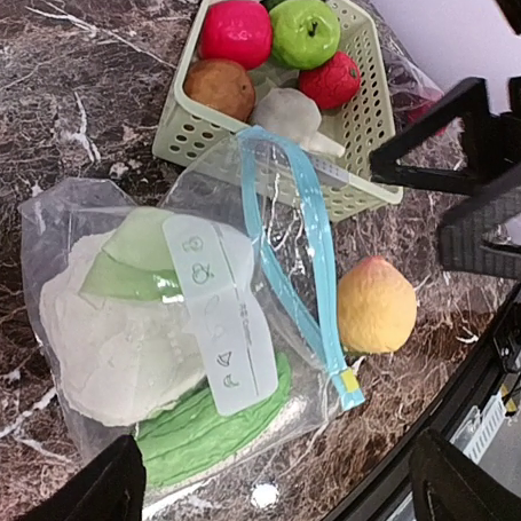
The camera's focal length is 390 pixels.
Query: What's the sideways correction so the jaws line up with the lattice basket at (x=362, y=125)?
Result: The TCP must translate sideways to align with the lattice basket at (x=362, y=125), by 9.3 centimeters right.
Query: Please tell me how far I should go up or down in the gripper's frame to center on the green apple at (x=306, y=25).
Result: The up/down move of the end effector in its own frame that lines it up with the green apple at (x=306, y=25) is 14.5 centimeters up.
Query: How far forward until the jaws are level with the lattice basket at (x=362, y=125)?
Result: Counting only the direction the gripper points, the lattice basket at (x=362, y=125) is ahead of the jaw tips by 34.9 centimeters.
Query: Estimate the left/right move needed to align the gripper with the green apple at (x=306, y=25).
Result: The sideways correction needed to align the end effector with the green apple at (x=306, y=25) is 3.1 centimeters right.
